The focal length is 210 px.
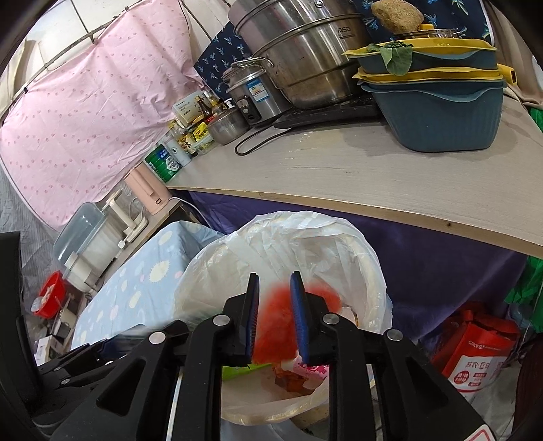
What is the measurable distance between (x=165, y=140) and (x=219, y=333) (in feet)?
3.729

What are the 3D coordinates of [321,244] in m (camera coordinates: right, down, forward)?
(0.059, 0.020, 0.251)

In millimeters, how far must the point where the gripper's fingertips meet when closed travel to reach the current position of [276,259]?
184

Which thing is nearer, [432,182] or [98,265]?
[432,182]

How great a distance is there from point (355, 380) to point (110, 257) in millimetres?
1070

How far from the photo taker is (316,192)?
260 millimetres

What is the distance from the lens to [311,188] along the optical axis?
273 millimetres

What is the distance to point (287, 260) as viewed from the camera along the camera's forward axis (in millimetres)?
310

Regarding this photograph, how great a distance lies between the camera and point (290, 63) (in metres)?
0.317

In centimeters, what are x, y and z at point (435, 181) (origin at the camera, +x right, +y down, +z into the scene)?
(17.3, -4.9, 17.1)

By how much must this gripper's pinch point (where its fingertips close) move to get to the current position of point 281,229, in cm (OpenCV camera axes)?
(1.0, -3.5, 13.6)

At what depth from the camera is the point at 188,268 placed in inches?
10.77

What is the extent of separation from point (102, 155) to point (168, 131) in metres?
0.427

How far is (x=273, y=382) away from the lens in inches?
10.82

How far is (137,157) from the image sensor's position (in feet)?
3.098

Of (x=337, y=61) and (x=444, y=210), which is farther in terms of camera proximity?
(x=337, y=61)

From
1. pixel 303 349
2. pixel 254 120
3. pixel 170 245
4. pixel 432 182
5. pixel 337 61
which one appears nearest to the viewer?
pixel 303 349

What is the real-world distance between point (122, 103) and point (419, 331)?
1.662 m

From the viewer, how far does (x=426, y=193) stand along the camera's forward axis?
6.64 inches

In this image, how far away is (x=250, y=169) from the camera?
44.0cm

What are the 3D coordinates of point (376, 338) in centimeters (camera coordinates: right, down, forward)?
(4.2, 4.5, 7.0)

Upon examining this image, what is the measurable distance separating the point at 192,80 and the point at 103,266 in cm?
117.4

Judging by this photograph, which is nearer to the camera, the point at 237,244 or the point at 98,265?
the point at 237,244

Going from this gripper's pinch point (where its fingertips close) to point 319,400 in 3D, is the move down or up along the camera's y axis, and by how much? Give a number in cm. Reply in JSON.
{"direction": "down", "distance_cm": 8.2}

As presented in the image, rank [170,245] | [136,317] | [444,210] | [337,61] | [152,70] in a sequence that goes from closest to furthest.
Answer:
[444,210] → [337,61] → [136,317] → [170,245] → [152,70]

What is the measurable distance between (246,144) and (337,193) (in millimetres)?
469

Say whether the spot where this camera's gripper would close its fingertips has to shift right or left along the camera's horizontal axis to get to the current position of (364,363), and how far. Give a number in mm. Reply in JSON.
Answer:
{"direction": "right", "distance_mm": 28}
